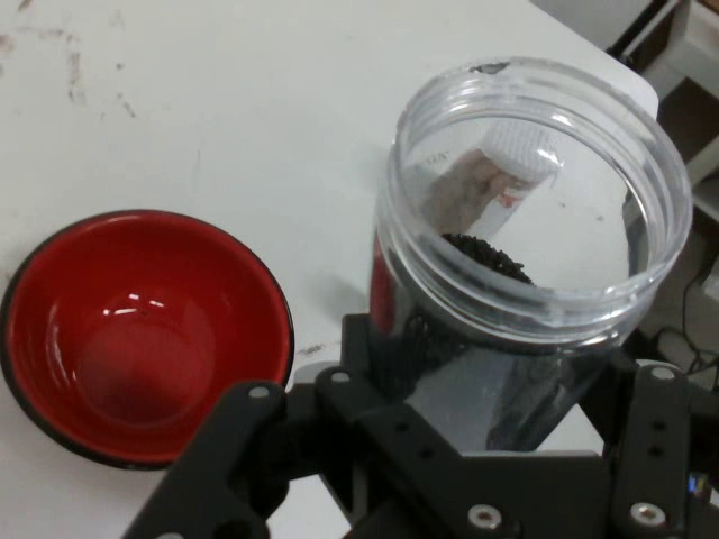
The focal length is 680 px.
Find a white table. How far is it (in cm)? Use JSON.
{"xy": [248, 113], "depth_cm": 56.4}
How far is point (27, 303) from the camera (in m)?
0.361
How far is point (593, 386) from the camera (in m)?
0.163
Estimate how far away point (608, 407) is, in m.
0.159
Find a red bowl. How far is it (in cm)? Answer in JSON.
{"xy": [125, 337], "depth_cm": 42.3}
